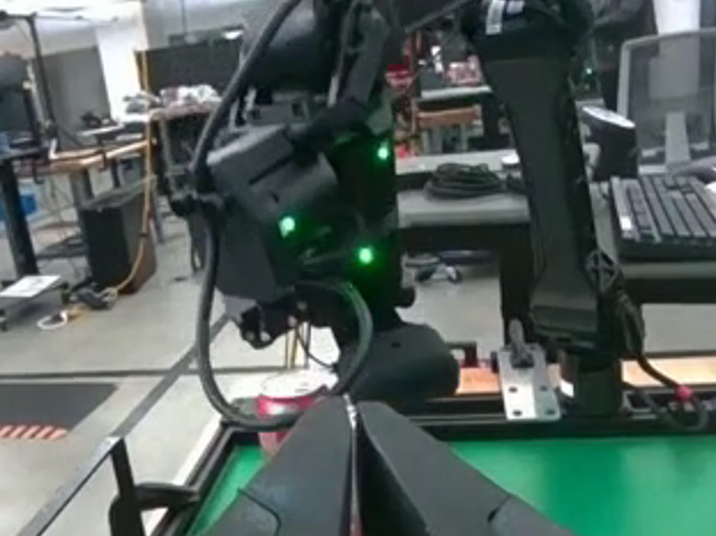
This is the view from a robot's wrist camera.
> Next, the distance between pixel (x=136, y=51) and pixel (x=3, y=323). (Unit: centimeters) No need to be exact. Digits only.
232
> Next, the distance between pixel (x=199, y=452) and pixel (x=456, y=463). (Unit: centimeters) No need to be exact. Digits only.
70
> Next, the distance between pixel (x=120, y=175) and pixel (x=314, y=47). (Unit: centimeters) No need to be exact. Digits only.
509
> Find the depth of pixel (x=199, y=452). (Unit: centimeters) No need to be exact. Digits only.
74
